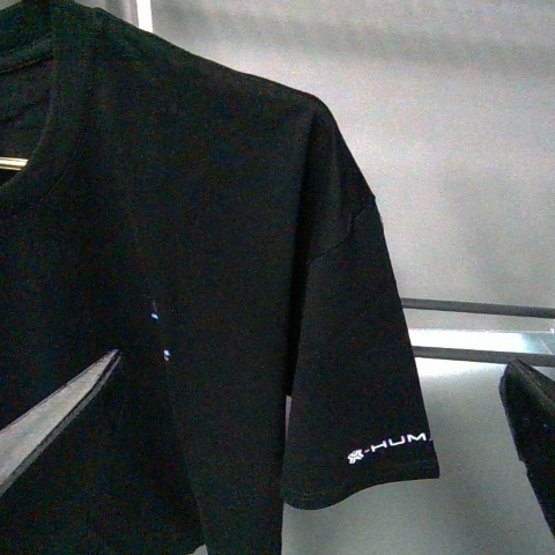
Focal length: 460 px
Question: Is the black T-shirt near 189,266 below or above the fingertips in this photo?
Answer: In the photo, the black T-shirt near 189,266 is above the fingertips.

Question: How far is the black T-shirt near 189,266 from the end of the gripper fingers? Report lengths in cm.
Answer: Estimated at 21.0 cm.

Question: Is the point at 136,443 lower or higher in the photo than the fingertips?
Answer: In the photo, the point at 136,443 appears lower than the fingertips.

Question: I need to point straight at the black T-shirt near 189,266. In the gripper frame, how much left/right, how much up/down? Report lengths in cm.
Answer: Shift 6.1 cm left and 7.3 cm down.

